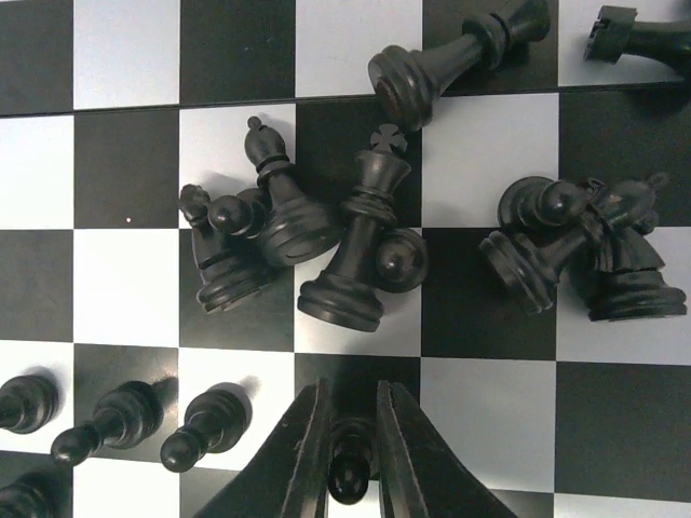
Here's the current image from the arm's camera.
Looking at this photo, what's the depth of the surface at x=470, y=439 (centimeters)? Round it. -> ~10 cm
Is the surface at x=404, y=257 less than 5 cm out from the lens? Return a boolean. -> false
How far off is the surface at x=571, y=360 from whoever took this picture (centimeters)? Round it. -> ~10 cm
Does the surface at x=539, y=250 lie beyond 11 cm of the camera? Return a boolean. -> false
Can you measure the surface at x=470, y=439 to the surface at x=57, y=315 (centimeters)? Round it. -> ~11 cm
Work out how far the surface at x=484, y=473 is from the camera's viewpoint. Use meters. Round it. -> ~0.10 m
